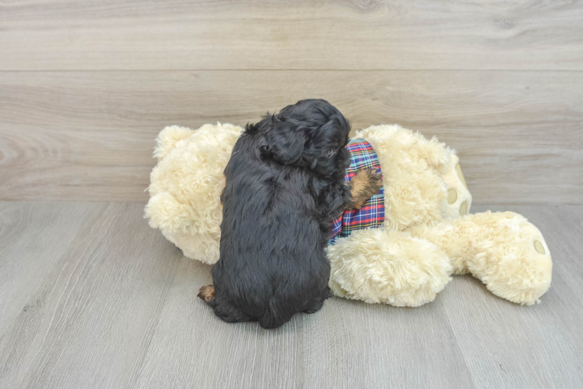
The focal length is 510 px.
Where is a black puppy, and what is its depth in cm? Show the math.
Pixel: (284, 214)
Opposite edges: (250, 319), (319, 99)
Size in pixels = √((319 - 250)² + (319 - 99)²) = 231 px
True size ≈ 24.0 cm
Depth = focal length · true size / size in pixels = 510 · 24.0 / 231 = 53.0 cm
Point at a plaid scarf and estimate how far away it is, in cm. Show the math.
Pixel: (371, 205)
Opposite edges: (350, 234), (365, 141)
Size in pixels = √((365 - 350)² + (234 - 141)²) = 94 px
True size ≈ 11.2 cm
Depth = focal length · true size / size in pixels = 510 · 11.2 / 94 = 60.8 cm
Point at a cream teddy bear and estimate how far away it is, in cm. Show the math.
Pixel: (365, 254)
Opposite edges: (151, 177), (549, 257)
Size in pixels = √((549 - 151)² + (257 - 177)²) = 406 px
True size ≈ 48.3 cm
Depth = focal length · true size / size in pixels = 510 · 48.3 / 406 = 60.7 cm
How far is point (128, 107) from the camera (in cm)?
72.6
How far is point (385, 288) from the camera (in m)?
0.567
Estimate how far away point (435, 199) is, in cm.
60.8
